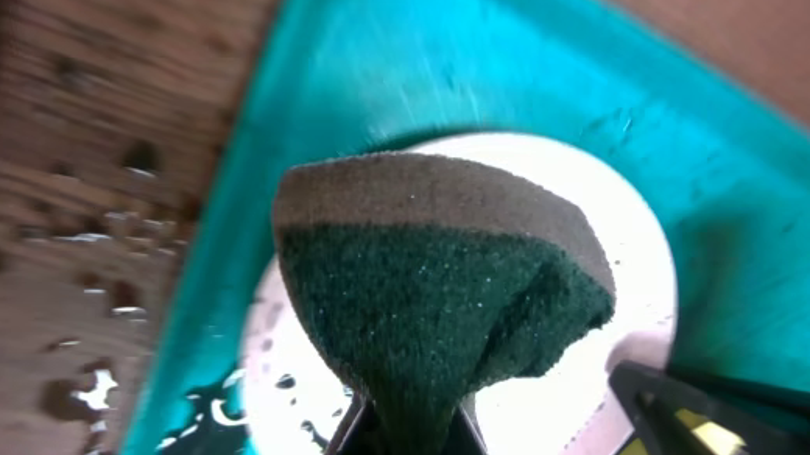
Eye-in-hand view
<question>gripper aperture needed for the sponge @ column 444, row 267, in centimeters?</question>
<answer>That'd be about 4.5cm.</answer>
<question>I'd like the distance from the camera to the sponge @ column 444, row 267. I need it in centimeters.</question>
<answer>Maybe 7.6cm.</answer>
